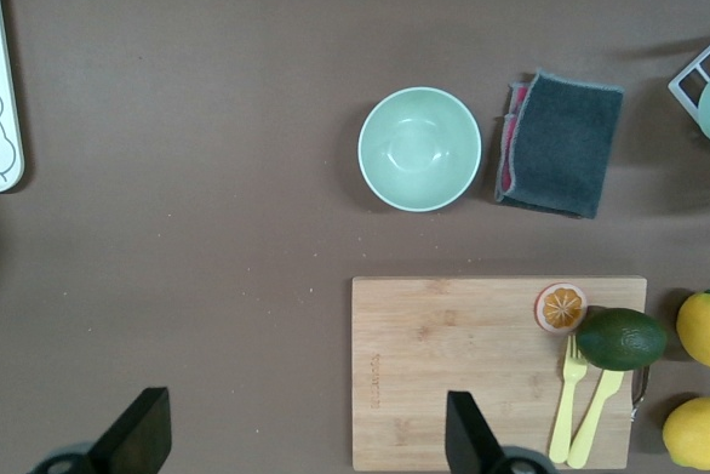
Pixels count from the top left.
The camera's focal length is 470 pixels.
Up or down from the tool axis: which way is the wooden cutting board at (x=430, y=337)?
Shift down.
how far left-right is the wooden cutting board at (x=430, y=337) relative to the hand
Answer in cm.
I'd say 11 cm to the right.
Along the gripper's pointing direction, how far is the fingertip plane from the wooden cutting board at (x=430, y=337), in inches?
That'd be 14 in.
